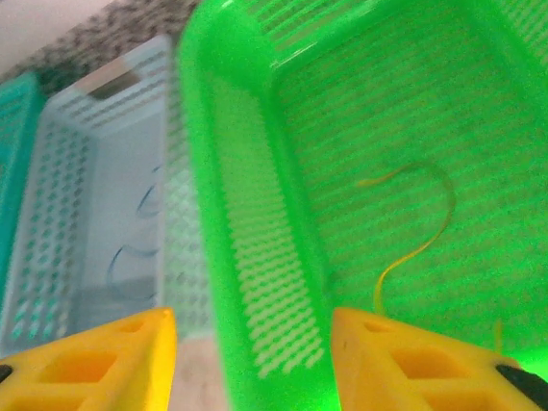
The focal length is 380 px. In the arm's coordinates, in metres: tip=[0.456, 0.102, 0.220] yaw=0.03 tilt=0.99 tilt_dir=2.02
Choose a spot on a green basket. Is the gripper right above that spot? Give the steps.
Green basket: pixel (342, 66)
Spot straight below the gripper: (412, 340)
Error right in the image ≈ -0.020 m
Error up in the image ≈ 0.233 m
Image right, in the arm's axes = (cos(yaw), sin(yaw)) = (cos(0.03), sin(0.03)) = (1.000, 0.030)
Image up, in the arm's axes = (-sin(yaw), cos(yaw)) = (-0.030, 1.000)
Move = error right × image right + error up × image up = -0.020 × (1.000, 0.030) + 0.233 × (-0.030, 1.000) = (-0.027, 0.232) m
Goal = tip + move = (0.456, 0.102) + (-0.027, 0.232) = (0.429, 0.334) m
Distance to move = √((-0.027)² + 0.232²) = 0.234 m
Lined up (within 0.02 m)? 0.234 ≥ 0.02, so no
